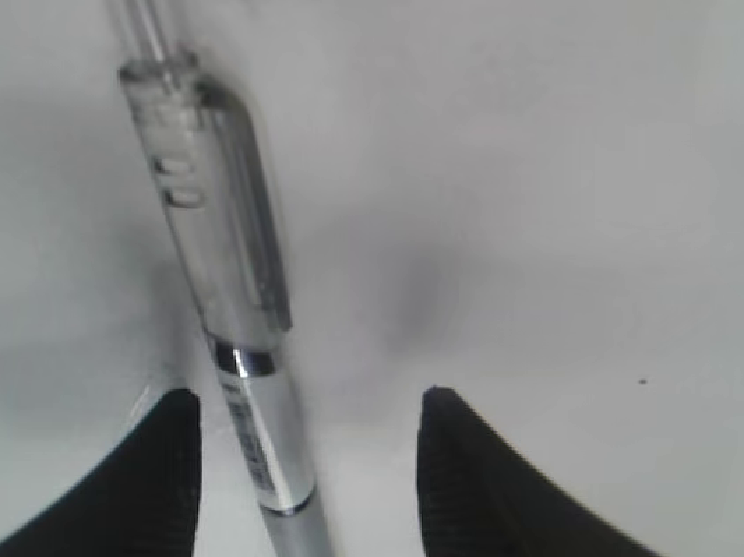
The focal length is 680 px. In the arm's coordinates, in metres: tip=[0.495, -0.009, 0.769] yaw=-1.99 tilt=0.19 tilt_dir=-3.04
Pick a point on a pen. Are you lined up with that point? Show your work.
Pen: pixel (218, 298)
Spot straight below the gripper: (308, 427)
Offset right in the picture ≈ -0.014 m
Offset up in the picture ≈ 0.030 m
Picture right, in the arm's axes = (cos(yaw), sin(yaw)) = (cos(-1.99), sin(-1.99)) = (-0.407, -0.913)
Picture up, in the arm's axes = (-sin(yaw), cos(yaw)) = (0.913, -0.407)
Move = offset right · picture right + offset up · picture up = -0.014 · (-0.407, -0.913) + 0.030 · (0.913, -0.407) = (0.033, 0.001) m
New position = tip + move = (0.495, -0.009) + (0.033, 0.001) = (0.528, -0.008) m
Distance to move = √(0.033² + 0.001²) = 0.033 m
Lined up (within 0.02 m)? 0.033 ≥ 0.02, so no
